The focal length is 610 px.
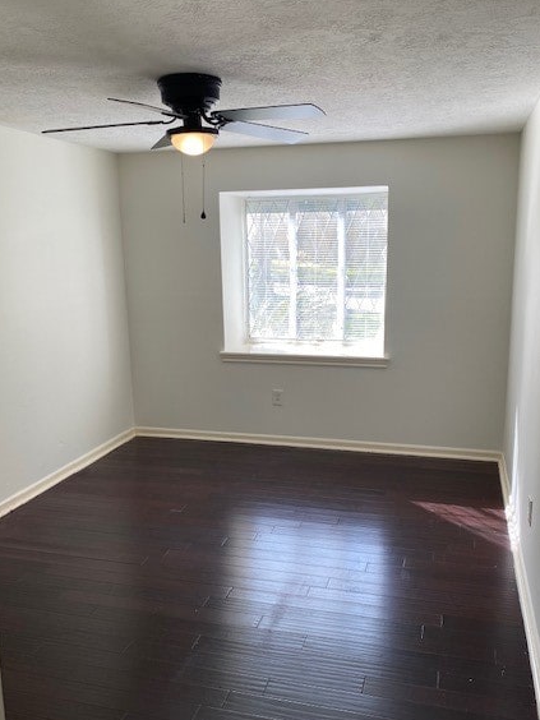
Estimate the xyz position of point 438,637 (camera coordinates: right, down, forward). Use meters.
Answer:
(0.70, 1.15, 2.51)

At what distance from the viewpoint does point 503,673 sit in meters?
2.29

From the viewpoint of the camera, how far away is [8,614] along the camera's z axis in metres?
2.75

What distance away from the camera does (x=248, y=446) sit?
5.02 meters

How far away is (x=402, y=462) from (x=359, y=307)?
50.4 inches

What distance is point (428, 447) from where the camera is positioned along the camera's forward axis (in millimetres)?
4691

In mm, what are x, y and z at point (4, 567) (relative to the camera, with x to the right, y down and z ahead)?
(-1370, 1072, 3166)

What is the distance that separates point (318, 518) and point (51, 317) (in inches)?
89.7

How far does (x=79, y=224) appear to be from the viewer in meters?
4.56

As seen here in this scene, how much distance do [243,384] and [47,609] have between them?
2.59 m

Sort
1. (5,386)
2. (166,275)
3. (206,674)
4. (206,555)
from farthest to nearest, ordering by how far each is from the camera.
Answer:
1. (166,275)
2. (5,386)
3. (206,555)
4. (206,674)

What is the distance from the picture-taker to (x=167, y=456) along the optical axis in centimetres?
484

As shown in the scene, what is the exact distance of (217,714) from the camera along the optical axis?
2.13m

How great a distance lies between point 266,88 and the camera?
114 inches

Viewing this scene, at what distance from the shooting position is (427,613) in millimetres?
2671

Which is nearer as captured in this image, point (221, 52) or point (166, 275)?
point (221, 52)

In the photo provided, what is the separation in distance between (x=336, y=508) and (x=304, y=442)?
1236mm

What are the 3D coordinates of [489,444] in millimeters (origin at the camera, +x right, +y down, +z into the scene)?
(1652, 639, 4558)

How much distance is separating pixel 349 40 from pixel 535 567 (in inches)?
86.1

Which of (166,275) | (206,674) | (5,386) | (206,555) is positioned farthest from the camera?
(166,275)

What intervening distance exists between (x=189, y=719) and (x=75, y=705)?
0.43m

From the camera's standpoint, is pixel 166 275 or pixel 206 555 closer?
pixel 206 555

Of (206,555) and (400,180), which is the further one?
(400,180)
